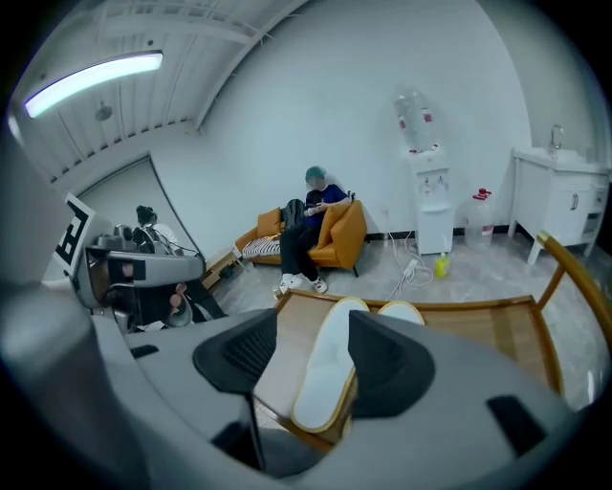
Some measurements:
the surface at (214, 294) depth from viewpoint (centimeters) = 193
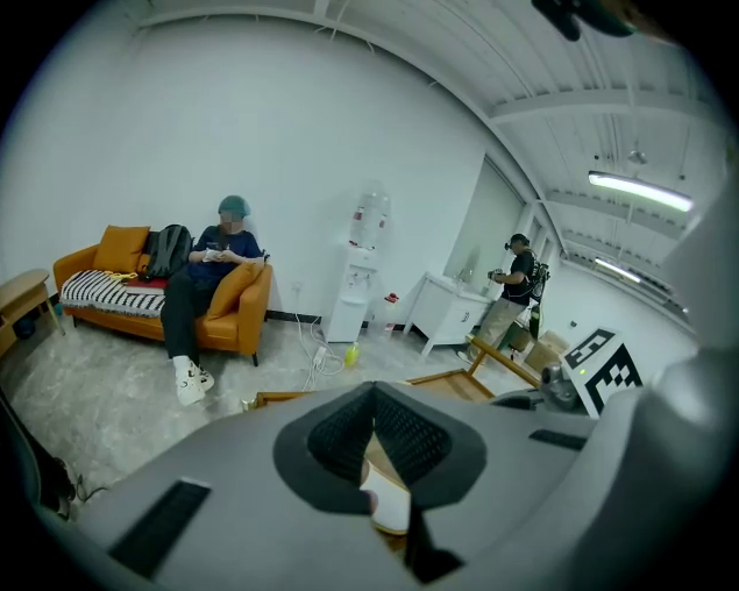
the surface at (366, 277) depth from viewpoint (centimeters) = 136
